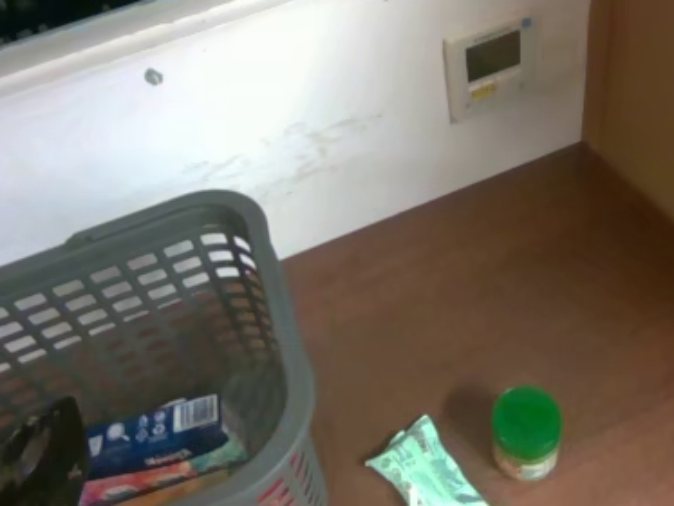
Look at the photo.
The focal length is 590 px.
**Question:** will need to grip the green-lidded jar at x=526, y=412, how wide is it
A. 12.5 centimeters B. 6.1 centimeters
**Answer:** B.

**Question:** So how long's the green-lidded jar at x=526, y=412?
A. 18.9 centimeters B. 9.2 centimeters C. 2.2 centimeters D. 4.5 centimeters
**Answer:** B.

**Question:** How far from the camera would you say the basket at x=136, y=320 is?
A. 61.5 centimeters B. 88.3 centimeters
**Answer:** A.

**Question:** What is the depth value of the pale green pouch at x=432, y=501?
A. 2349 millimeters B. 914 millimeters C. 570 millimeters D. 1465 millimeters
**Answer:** C.

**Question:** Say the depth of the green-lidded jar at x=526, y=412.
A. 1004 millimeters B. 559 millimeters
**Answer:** B.

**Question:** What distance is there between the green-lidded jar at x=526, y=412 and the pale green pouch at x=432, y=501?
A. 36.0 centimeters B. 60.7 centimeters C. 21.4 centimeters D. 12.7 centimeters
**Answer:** D.

